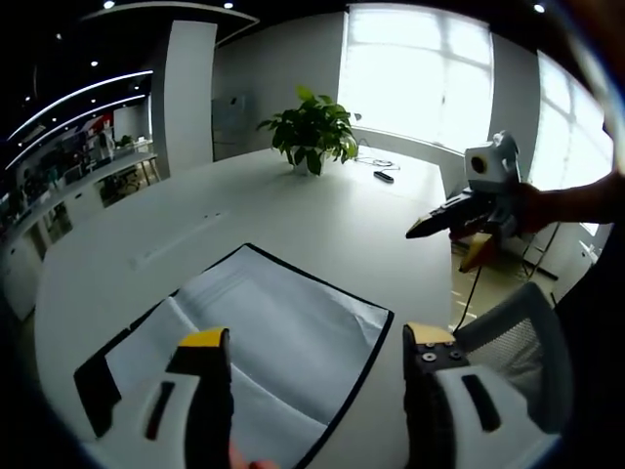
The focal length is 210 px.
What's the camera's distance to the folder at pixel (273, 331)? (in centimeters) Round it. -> about 25 cm
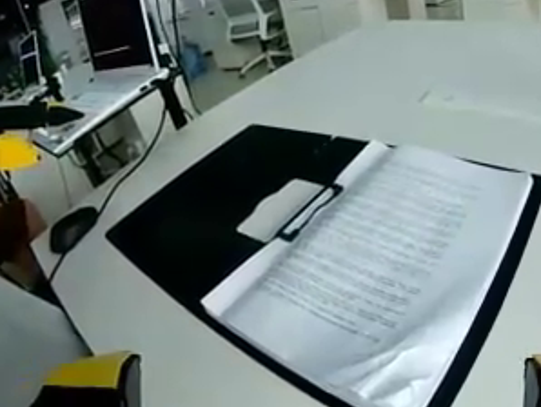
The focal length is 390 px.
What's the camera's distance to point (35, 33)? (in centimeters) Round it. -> about 119 cm
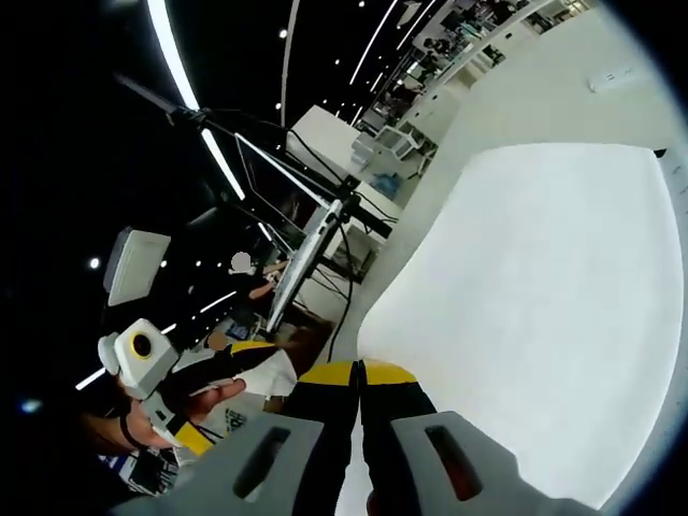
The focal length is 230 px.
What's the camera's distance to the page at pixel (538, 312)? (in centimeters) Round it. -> about 11 cm
